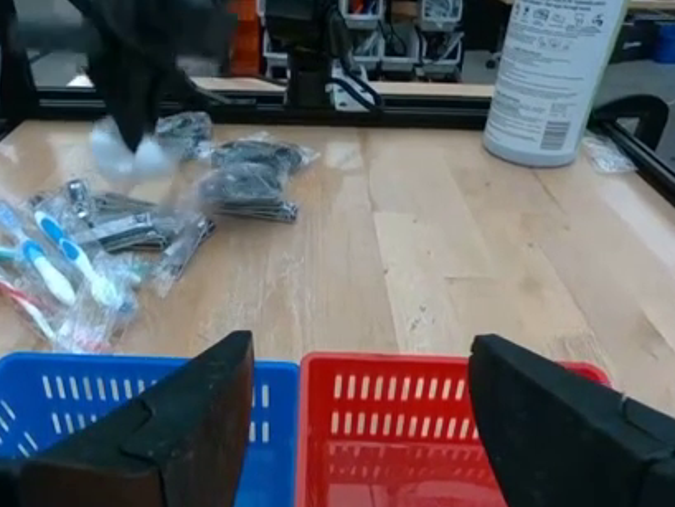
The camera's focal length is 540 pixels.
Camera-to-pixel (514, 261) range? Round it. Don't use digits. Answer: Eighteen inches.
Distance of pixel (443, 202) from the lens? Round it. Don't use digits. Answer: Twenty-one inches.
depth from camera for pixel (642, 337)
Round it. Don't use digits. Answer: Fifteen inches.
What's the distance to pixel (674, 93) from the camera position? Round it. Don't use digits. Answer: One hundred twenty-seven inches.
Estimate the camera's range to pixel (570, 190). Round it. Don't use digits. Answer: Twenty-two inches.
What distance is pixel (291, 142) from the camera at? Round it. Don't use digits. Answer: Twenty-four inches.
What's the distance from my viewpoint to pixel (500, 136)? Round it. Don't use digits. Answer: Twenty-four inches.
